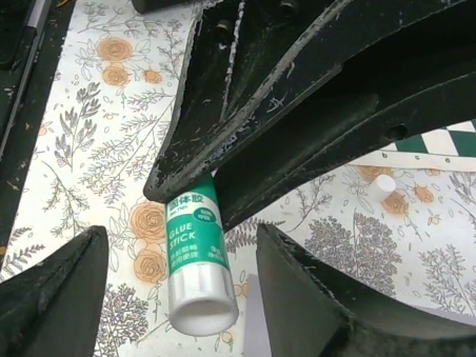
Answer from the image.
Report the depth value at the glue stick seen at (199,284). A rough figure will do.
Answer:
0.12 m
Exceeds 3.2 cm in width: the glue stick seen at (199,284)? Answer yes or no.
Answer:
no
